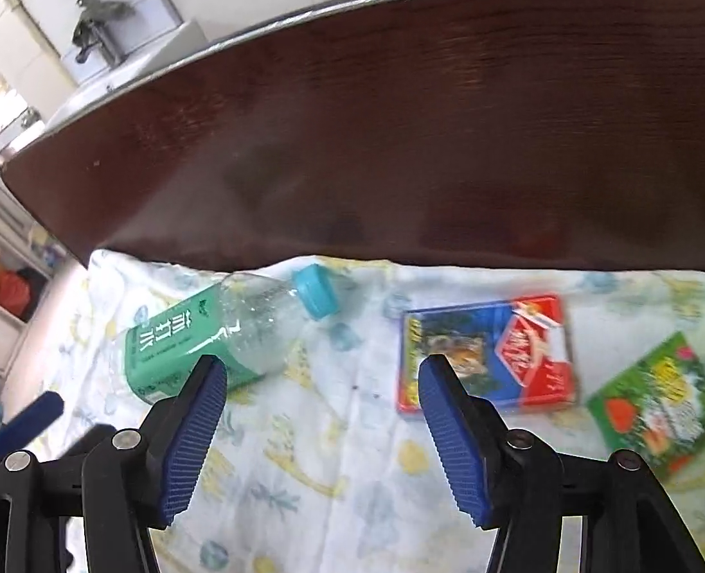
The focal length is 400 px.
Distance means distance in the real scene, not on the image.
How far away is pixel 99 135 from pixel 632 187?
269 millimetres

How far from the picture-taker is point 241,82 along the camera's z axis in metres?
0.137

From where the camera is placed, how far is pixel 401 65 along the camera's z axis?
11.7cm

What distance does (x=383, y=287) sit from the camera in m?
0.208

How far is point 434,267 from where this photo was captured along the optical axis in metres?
0.200

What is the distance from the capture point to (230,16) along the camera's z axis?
22.45 inches

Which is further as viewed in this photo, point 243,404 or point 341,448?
point 243,404

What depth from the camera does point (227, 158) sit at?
17.7cm

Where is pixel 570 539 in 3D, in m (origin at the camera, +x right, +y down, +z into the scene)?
(0.096, 0.111, 0.127)

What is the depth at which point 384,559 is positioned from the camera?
149mm

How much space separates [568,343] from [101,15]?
871 mm

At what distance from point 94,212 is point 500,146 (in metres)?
0.290

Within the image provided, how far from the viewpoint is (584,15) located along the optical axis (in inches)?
3.21

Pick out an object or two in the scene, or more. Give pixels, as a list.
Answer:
- small green box (660, 405)

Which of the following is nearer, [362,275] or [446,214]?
[446,214]

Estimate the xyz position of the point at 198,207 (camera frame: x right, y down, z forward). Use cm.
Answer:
(-9.1, -4.6, 21.7)

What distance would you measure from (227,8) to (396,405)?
27.84 inches

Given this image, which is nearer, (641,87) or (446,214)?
(641,87)
